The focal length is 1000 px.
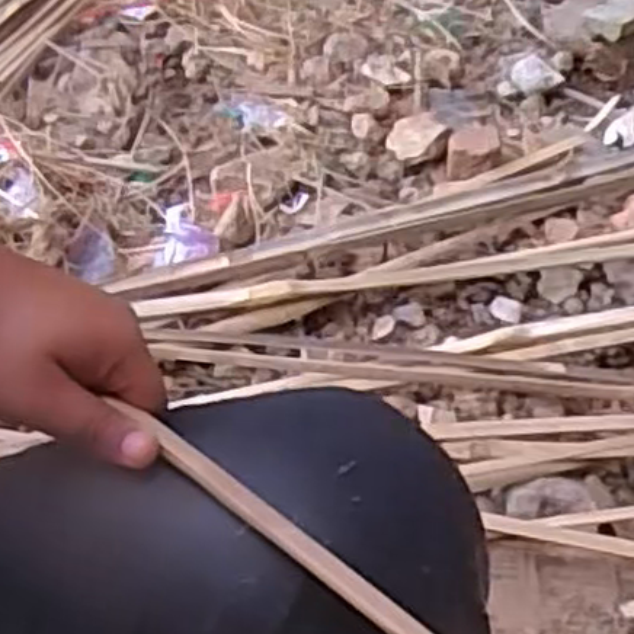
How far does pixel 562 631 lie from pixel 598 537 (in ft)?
0.257

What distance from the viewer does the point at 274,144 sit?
3.739ft

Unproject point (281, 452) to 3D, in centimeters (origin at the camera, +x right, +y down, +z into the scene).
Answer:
(-1.7, 6.0, 45.3)

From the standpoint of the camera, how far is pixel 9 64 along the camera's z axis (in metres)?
1.235

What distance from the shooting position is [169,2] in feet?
4.378

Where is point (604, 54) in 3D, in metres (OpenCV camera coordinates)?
(0.353, -0.328, 1.278)

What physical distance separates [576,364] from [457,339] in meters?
0.109

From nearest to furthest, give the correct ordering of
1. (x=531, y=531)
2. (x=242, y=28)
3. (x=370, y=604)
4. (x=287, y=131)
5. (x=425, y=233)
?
(x=370, y=604)
(x=531, y=531)
(x=425, y=233)
(x=287, y=131)
(x=242, y=28)

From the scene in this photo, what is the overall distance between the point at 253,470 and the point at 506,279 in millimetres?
652

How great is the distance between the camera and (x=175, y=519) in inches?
17.05

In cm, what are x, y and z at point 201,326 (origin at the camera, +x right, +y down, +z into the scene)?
(-11.2, 0.9, 95.7)

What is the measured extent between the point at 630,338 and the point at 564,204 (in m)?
0.168

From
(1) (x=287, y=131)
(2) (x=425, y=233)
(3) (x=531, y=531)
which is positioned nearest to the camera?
(3) (x=531, y=531)

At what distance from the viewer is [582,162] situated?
1142mm

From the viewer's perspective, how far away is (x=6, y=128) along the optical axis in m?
1.098

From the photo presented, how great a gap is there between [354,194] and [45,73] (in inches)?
17.98

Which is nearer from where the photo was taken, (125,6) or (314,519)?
(314,519)

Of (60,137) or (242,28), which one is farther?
(242,28)

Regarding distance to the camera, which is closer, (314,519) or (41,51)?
(314,519)

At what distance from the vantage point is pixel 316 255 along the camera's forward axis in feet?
3.331

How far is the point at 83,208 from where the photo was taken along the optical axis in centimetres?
108.5

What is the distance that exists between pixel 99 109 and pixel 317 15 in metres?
0.333

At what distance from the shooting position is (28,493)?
1.522ft
